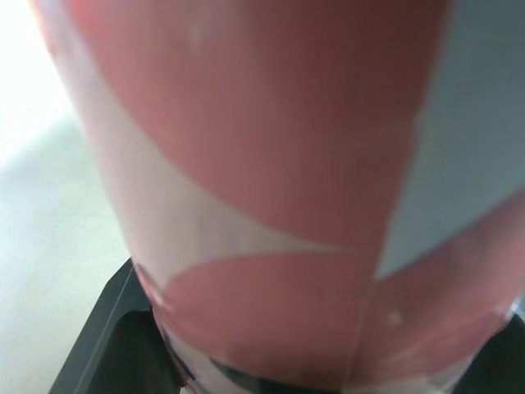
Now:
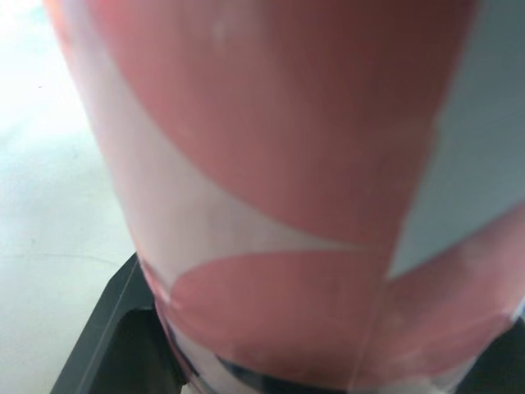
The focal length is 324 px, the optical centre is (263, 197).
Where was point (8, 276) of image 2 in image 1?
[36, 239]
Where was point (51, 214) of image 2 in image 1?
[74, 190]
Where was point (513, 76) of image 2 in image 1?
[458, 27]
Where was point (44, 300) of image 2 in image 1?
[67, 259]
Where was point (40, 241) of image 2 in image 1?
[64, 212]
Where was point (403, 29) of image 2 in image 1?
out of view
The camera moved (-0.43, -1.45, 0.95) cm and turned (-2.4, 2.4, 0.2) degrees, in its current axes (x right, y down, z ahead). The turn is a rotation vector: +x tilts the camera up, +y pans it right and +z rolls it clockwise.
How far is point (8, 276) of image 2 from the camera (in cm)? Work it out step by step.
In image 1: (36, 239)
Lens distortion: small
Corrected for the turn = (36, 239) rotated by (2.4, -2.4, -0.2) degrees = (16, 227)
Parallax in y = 227 - 276 = -49 px
Pixels from centre = 227 - 197 = 30 px
Depth = (focal length * move down - pixels from centre * move ahead) / parallax = (324 * (-1.45) - 30 * 0.95) / (-49) = (-469.8 - 28.5) / (-49) = -498.3 / (-49) = 10.2 cm
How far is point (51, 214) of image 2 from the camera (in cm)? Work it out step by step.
In image 1: (74, 190)
Lens distortion: small
Corrected for the turn = (74, 190) rotated by (2.4, -2.4, -0.2) degrees = (55, 177)
Parallax in y = 177 - 214 = -37 px
Pixels from centre = 177 - 197 = -20 px
Depth = (focal length * move down - pixels from centre * move ahead) / parallax = (324 * (-1.45) - (-20) * 0.95) / (-37) = (-469.8 - (-19)) / (-37) = -450.8 / (-37) = 12.2 cm
